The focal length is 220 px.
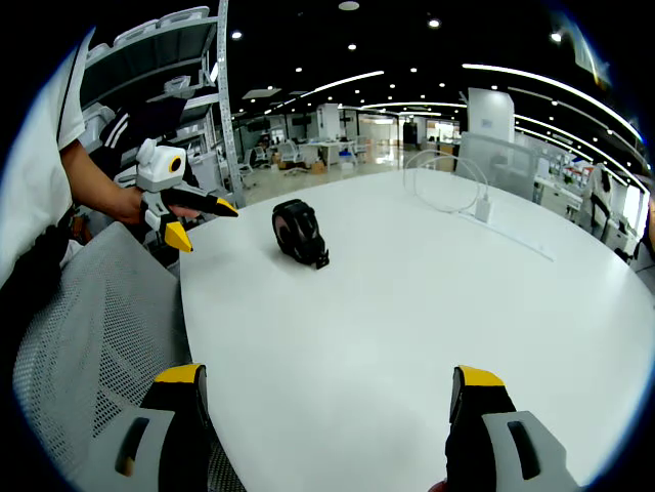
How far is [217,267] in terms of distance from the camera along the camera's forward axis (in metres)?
0.337

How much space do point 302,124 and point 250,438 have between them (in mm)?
6154

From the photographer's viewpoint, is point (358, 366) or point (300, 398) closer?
point (300, 398)

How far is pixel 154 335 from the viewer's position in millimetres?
189

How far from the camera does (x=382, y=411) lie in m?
0.138

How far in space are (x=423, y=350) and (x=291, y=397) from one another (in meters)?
0.128

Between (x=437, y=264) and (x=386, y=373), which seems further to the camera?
(x=437, y=264)

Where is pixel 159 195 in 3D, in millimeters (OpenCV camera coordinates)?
(-251, -96, 235)

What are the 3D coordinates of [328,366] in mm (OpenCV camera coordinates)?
(-2, 95, 179)

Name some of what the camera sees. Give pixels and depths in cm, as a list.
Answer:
- tape (299,231): 29.6 cm

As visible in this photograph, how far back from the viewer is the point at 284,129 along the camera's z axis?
4.843 meters

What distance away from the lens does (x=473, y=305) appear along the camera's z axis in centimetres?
21.8

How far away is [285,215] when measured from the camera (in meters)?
0.301

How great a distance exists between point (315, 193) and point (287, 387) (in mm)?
561

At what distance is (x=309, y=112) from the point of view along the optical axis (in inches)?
189.67

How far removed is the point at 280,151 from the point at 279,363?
5.365 m

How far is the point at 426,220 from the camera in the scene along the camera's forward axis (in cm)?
41.8

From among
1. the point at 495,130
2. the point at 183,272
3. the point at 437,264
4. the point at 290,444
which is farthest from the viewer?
the point at 495,130
